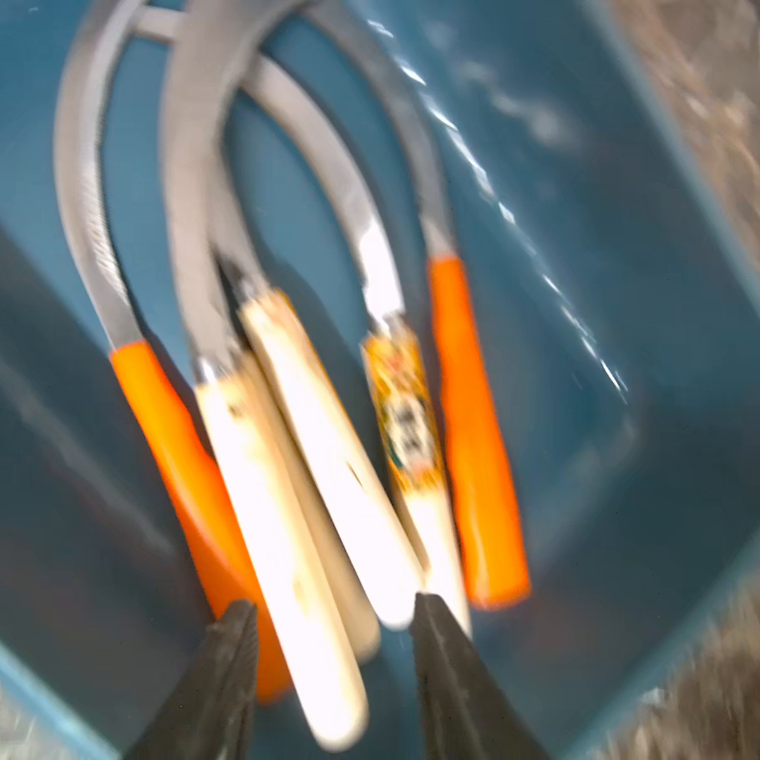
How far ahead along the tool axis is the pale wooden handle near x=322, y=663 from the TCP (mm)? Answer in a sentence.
To be level with the pale wooden handle near x=322, y=663, the gripper must still advance 25 mm.
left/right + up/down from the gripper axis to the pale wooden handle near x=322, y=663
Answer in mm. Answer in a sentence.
The alignment correction needed for the pale wooden handle near x=322, y=663 in the tool frame is 5 mm left and 56 mm down.
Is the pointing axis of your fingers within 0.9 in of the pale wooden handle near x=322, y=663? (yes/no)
No
